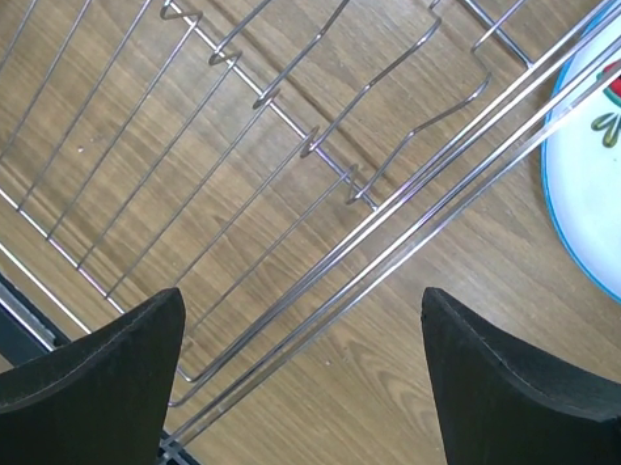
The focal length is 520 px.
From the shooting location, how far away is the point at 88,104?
0.358m

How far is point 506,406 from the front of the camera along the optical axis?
0.079 metres

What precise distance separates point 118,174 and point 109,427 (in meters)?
0.299

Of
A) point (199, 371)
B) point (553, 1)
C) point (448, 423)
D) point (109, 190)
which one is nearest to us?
point (448, 423)

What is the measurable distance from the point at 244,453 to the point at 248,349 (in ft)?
0.323

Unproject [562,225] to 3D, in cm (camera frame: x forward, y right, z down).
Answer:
(27.3, 13.6, -0.4)

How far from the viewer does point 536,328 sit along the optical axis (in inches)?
12.35

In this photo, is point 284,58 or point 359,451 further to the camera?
point 359,451

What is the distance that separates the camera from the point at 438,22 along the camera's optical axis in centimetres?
27.6

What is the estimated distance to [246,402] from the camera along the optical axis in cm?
39.9

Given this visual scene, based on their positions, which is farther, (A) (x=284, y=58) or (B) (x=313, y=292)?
(B) (x=313, y=292)

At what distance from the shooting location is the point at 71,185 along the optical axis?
0.384m

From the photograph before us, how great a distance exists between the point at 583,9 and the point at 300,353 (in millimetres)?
272

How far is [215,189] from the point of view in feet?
1.147

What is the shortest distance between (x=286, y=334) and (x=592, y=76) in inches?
9.78

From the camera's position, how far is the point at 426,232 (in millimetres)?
315

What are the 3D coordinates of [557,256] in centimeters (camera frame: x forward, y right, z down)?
(29.7, 14.5, 1.4)

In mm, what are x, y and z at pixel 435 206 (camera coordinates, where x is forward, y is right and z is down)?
(307, 75, -16)

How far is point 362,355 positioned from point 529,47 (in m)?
0.218

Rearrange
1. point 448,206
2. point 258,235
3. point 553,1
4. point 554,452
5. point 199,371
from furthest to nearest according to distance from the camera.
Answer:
point 199,371
point 258,235
point 448,206
point 553,1
point 554,452

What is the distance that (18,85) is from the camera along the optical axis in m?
0.370

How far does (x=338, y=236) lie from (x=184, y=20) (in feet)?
0.546
